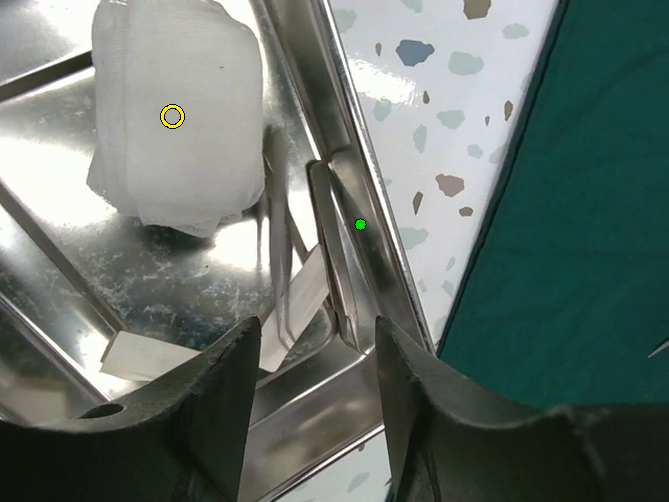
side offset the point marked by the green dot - right 18 millimeters
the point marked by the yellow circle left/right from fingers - left 48 millimeters
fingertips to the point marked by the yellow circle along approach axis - 46 millimeters
